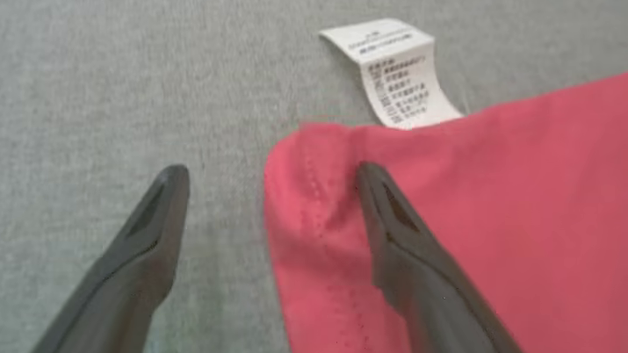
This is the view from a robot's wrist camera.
What's the z-distance of the point at column 343, row 342 from the camera?
Options: 49 mm | 437 mm | 211 mm | 102 mm
Answer: 102 mm
i need the depth for the point at column 104, row 297
Options: 97 mm | 68 mm | 47 mm | 139 mm
Answer: 68 mm
farther from camera: the point at column 425, row 331 or the point at column 22, row 249?
Options: the point at column 425, row 331 | the point at column 22, row 249
Answer: the point at column 22, row 249
